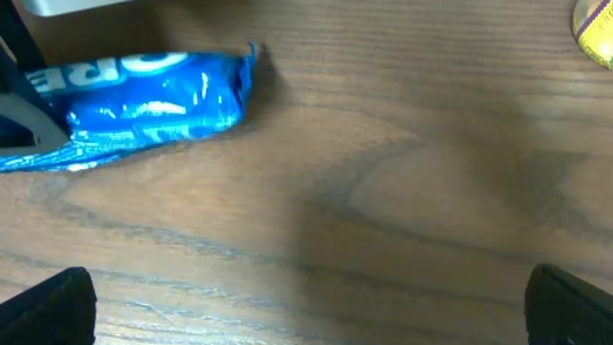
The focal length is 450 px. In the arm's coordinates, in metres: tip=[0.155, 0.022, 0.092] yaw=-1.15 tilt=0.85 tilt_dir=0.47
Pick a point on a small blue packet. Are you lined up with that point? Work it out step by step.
Small blue packet: pixel (140, 101)
Going straight down, the gripper lands at: (316, 320)
Error right in the picture ≈ -0.072 m
Error up in the picture ≈ 0.082 m
Picture right, in the arm's axes = (cos(yaw), sin(yaw)) = (cos(-1.15), sin(-1.15)) = (0.408, -0.913)
Picture up, in the arm's axes = (-sin(yaw), cos(yaw)) = (0.913, 0.408)
Move = error right × picture right + error up × picture up = -0.072 × (0.408, -0.913) + 0.082 × (0.913, 0.408) = (0.045, 0.099) m
New position = tip + move = (0.155, 0.022) + (0.045, 0.099) = (0.200, 0.121) m
Distance to move = √(0.045² + 0.099²) = 0.109 m
Lined up (within 0.02 m)? 0.109 ≥ 0.02, so no
